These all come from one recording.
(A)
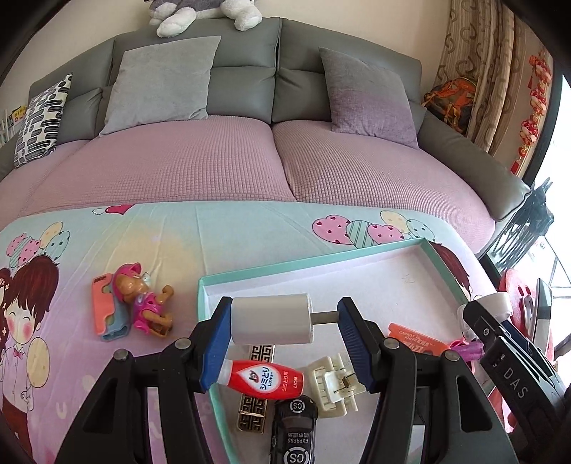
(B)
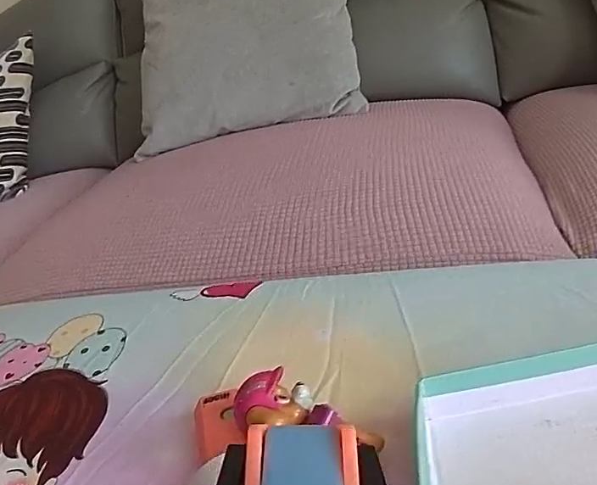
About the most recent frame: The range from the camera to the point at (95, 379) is 36.7 centimeters.
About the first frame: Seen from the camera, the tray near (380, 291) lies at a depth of 22.9 centimeters.
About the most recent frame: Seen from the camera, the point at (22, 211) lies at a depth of 91.8 centimeters.
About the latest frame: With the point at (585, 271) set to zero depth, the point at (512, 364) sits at -9.9 centimeters.
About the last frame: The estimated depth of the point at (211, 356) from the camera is 36.0 centimeters.
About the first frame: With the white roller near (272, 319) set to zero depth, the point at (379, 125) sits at 52.7 centimeters.
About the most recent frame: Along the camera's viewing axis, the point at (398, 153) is 63.9 centimeters out.
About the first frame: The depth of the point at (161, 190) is 32.4 centimeters.
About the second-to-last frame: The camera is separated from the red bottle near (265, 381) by 12.6 centimeters.
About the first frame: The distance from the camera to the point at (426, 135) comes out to 79.9 centimeters.
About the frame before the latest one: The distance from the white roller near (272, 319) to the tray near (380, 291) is 16.2 centimeters.
